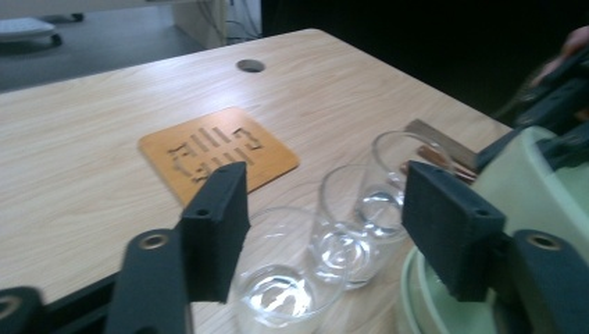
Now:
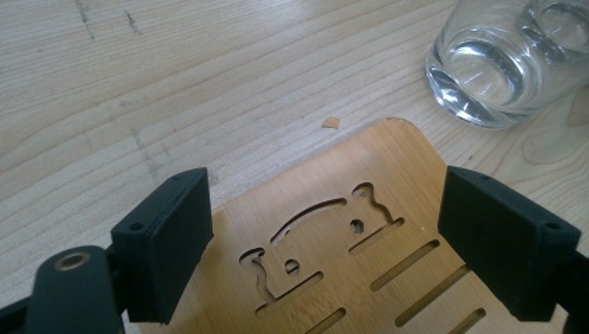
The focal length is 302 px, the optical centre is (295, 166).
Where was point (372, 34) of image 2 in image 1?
hidden
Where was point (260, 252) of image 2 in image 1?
out of view
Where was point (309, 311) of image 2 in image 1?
out of view
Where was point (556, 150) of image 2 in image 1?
out of view
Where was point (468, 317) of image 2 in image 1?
out of view
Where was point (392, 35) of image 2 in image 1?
hidden
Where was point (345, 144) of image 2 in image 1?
out of view
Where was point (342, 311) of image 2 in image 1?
out of view
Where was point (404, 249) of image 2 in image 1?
out of view
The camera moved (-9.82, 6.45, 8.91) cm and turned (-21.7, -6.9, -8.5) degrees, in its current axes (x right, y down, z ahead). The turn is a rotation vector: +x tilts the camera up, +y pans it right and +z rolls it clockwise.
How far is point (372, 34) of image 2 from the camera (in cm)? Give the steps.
In image 1: hidden, so can't triangulate
Depth ≈ 17.9 cm
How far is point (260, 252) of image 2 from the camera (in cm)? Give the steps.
In image 1: out of view, so can't triangulate
Depth ≈ 11.9 cm
